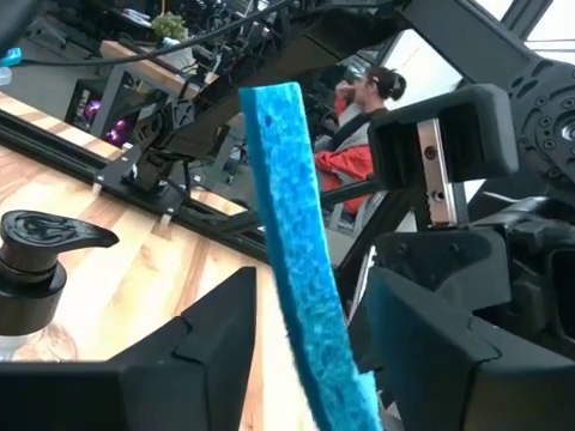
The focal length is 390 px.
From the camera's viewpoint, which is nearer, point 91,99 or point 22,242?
point 22,242

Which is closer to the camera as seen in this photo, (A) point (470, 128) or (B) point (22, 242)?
(B) point (22, 242)

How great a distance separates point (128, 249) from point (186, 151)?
0.16m

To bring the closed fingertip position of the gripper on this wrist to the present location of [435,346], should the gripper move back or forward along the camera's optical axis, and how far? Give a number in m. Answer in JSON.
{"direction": "back", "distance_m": 0.039}

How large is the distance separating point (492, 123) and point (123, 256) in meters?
0.42

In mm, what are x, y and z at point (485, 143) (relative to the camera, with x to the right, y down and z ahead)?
(83, -30, 164)

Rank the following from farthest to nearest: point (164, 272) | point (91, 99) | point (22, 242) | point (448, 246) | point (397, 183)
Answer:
point (91, 99), point (164, 272), point (397, 183), point (448, 246), point (22, 242)

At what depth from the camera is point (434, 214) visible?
0.574 feet

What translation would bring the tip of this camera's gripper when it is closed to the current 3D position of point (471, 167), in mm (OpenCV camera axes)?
(72, -41, 59)

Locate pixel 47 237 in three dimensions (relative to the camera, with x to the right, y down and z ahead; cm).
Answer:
(-8.6, 0.8, 13.6)

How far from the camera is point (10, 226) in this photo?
131mm

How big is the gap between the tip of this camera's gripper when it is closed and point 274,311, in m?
0.42

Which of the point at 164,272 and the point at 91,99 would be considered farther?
the point at 91,99

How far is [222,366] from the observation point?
67 millimetres

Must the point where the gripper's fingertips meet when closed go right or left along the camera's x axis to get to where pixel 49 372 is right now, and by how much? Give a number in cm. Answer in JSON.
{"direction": "left", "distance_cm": 2.9}

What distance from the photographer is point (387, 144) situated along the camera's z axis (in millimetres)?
190

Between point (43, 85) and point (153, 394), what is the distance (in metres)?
3.79

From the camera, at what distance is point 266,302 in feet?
1.73

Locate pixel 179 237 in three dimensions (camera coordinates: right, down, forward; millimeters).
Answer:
(-157, 32, 559)

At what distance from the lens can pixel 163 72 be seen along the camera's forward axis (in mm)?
1664

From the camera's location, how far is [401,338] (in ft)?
0.27

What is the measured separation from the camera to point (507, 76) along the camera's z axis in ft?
0.82

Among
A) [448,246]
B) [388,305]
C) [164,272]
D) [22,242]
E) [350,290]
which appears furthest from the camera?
[350,290]

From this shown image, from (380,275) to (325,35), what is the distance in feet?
1.17

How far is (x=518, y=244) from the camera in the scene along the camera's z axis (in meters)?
0.17

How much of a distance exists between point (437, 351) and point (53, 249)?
0.423 ft

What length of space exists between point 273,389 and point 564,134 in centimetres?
32.9
